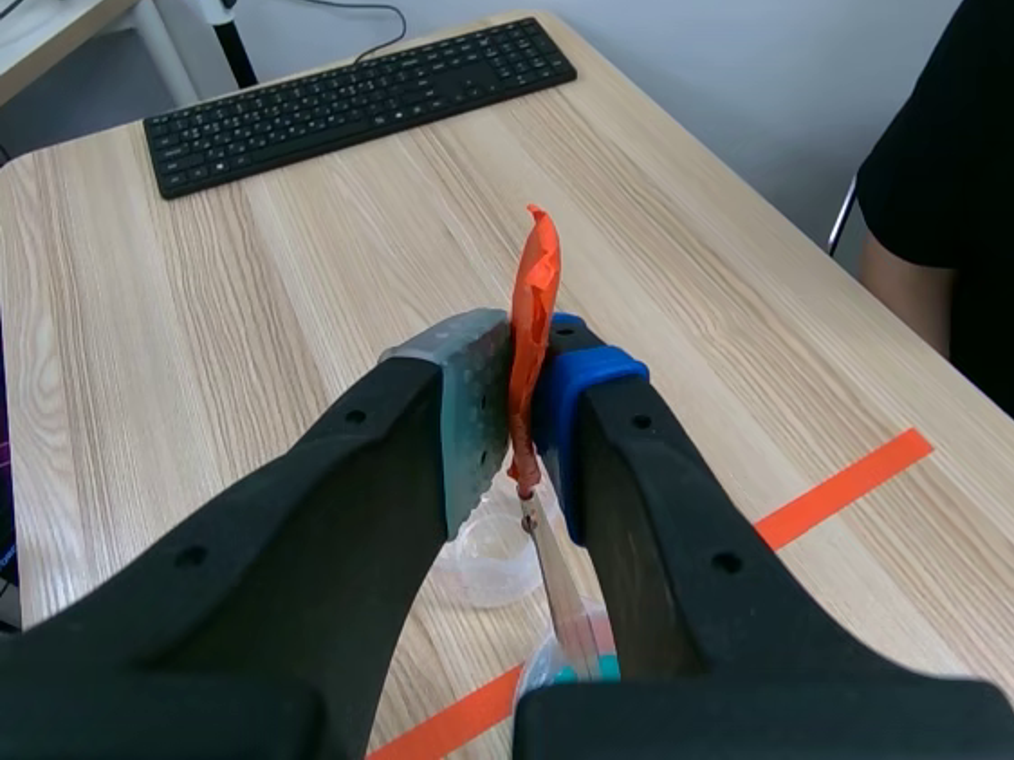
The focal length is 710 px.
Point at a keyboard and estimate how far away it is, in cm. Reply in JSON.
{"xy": [350, 101], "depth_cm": 70.5}
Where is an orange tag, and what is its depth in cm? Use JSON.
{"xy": [534, 327], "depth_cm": 11.2}
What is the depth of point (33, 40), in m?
0.80
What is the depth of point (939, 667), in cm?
38.5
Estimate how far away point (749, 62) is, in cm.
84.9
